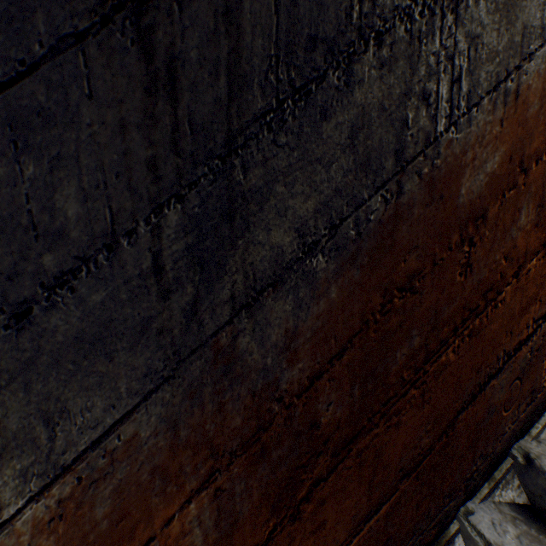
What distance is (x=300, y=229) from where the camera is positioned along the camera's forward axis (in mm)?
622

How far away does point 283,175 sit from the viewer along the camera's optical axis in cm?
59

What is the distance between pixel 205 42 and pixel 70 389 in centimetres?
70

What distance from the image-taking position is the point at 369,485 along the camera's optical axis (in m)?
0.83

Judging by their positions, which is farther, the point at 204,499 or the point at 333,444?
the point at 333,444

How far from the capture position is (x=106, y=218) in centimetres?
50

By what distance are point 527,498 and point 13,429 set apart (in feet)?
5.18

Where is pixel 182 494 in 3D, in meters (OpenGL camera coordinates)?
(-0.21, -0.52, -0.64)

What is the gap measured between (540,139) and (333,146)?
0.71 meters

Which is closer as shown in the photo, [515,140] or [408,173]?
[408,173]

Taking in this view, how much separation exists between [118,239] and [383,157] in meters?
0.61

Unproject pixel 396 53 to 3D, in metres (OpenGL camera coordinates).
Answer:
(0.28, 0.50, -0.62)

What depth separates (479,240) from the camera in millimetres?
806

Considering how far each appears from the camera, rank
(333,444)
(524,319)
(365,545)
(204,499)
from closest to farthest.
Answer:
(204,499) < (333,444) < (365,545) < (524,319)

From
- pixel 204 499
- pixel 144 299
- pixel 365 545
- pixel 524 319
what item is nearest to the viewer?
pixel 144 299

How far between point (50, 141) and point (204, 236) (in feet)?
0.94

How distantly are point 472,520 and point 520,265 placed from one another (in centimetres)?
90

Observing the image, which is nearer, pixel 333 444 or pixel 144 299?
pixel 144 299

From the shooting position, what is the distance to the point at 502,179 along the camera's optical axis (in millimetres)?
796

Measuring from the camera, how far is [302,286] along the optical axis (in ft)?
2.12

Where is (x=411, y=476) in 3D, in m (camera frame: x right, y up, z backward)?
(0.45, -0.66, -0.88)

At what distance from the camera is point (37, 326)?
49 cm

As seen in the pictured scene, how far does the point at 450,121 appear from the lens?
70 centimetres
